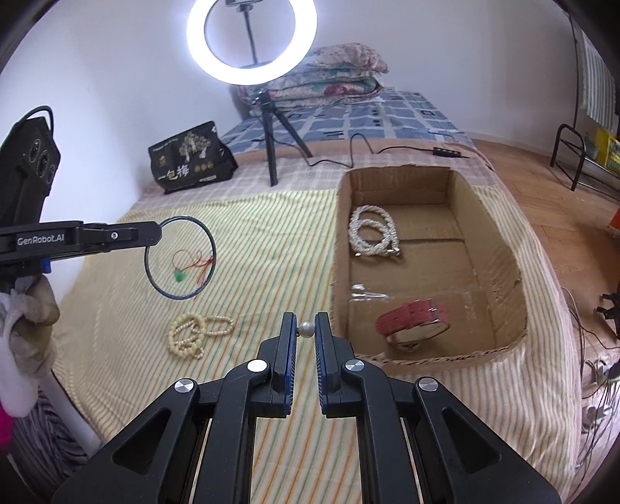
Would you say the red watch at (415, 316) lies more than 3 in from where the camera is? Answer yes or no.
yes
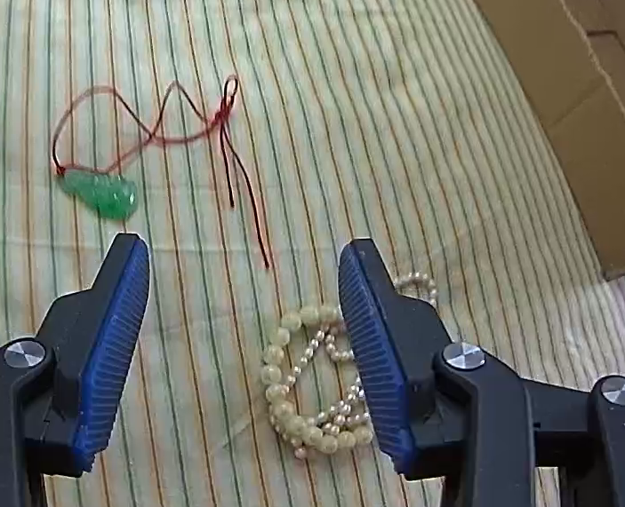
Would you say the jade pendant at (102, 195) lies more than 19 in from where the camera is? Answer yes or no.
no
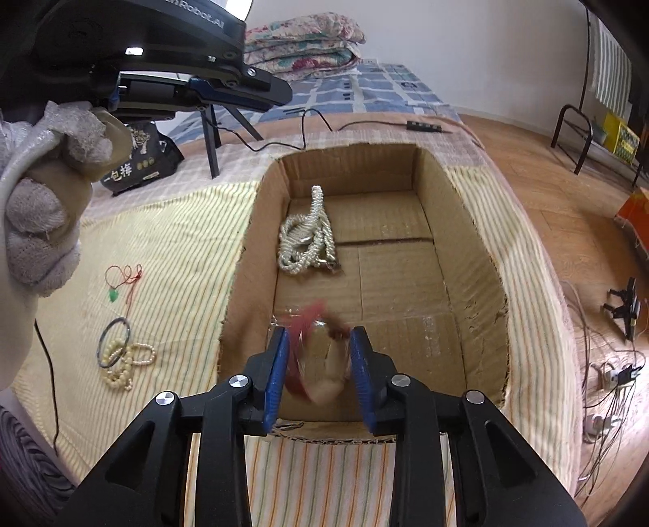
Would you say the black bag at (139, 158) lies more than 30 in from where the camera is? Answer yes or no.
no
